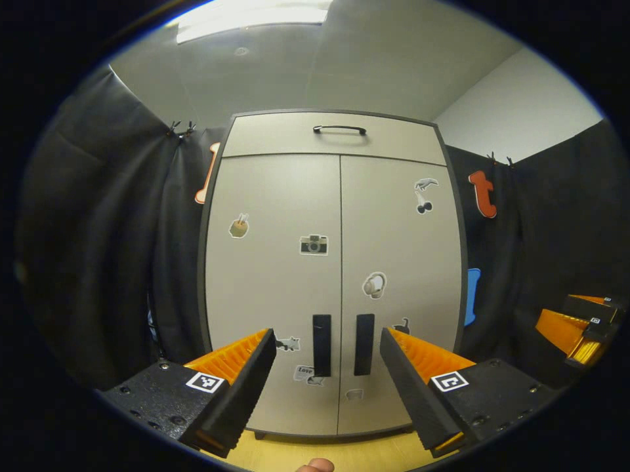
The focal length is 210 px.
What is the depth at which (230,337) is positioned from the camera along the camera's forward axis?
1.021 feet

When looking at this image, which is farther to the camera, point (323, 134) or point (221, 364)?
point (323, 134)

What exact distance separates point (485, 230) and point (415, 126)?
0.55 meters

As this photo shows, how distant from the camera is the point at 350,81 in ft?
3.97

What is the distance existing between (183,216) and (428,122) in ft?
2.76

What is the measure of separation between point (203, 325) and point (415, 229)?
434 millimetres

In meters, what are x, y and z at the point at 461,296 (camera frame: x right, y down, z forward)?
(0.274, 0.130, 0.310)

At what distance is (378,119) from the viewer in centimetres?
39.8

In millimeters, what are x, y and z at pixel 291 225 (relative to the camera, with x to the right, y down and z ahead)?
(-40, -20, 342)

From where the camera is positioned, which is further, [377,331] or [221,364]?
[377,331]

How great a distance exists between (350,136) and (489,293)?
790 mm

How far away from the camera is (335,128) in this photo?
0.39 m

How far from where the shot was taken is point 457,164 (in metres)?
0.66

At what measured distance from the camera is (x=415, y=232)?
0.34 metres

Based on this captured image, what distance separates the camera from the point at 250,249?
0.34 meters

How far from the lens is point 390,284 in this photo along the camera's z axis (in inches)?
12.62

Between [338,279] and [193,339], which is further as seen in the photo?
[193,339]
